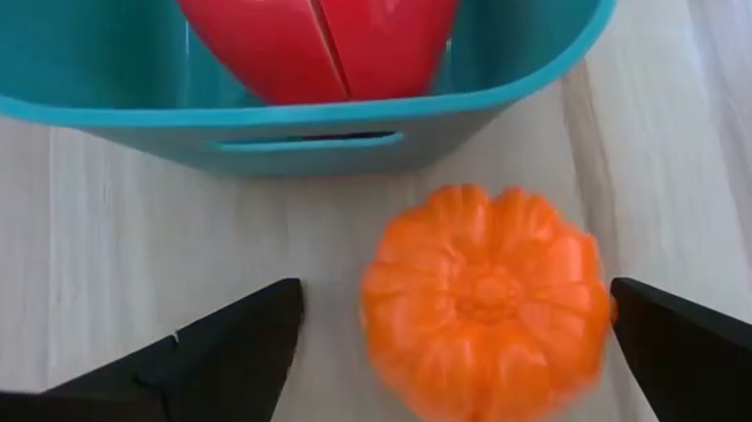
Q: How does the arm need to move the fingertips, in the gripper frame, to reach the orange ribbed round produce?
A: Right: 0.4cm, then up: 1.1cm, then back: 1.8cm
